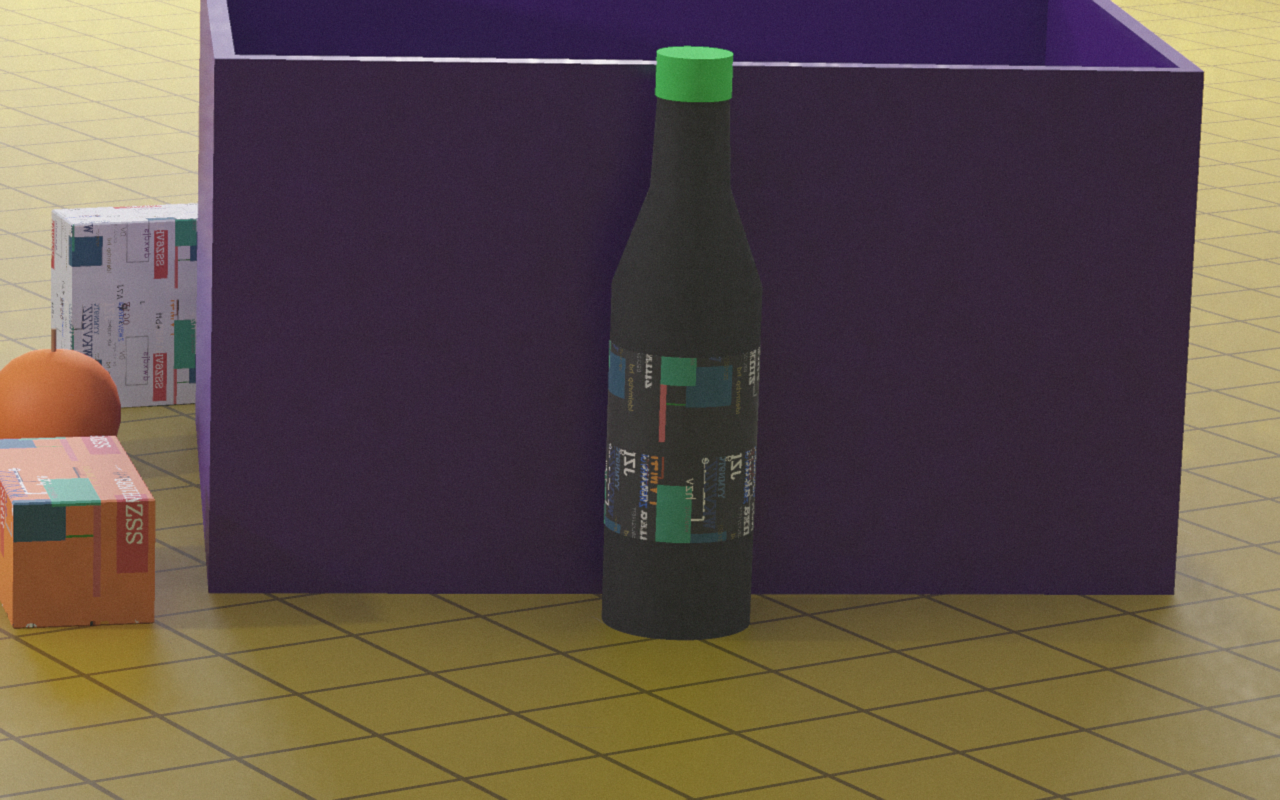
The estimated depth of the box located at (75, 534) from the camera is 1.92 meters.
The camera is separated from the bottle located at (683, 377) by 1.91 meters.
The depth of the surface at (392, 301) is 1.96 meters.
The estimated depth of the surface at (190, 744) from the camera is 1.78 meters.
As far as I can tell, the surface at (76, 623) is 1.93 meters from the camera.
